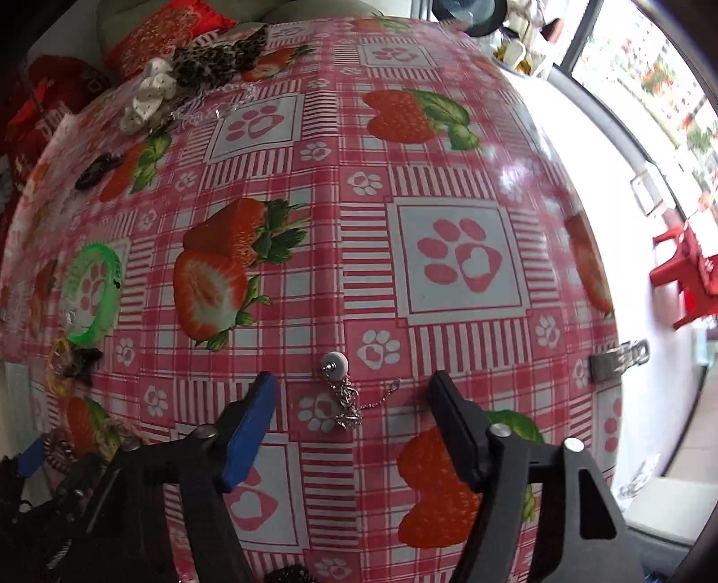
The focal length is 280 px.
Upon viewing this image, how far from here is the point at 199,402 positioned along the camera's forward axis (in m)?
0.122

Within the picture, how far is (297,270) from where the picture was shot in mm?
137

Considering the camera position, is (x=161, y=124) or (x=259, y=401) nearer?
(x=259, y=401)

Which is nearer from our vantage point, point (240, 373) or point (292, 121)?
point (240, 373)

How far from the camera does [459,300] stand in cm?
13.2

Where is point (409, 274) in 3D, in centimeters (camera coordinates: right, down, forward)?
(2.9, -1.6, 13.6)

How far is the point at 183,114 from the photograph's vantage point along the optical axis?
0.176 meters

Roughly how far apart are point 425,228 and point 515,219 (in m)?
0.063

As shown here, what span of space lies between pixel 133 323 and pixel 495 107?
32.8 cm

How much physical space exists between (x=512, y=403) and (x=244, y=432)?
0.125 m

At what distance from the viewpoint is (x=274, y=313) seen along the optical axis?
132 mm

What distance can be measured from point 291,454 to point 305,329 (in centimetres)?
6.2

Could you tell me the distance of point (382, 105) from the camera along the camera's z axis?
17.0cm

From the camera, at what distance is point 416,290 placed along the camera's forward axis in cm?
13.4

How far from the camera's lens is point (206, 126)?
6.85 inches

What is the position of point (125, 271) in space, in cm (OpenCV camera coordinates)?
(-15.7, -2.4, 14.3)

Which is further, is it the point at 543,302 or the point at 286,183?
the point at 286,183

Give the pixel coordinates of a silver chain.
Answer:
[346, 404]
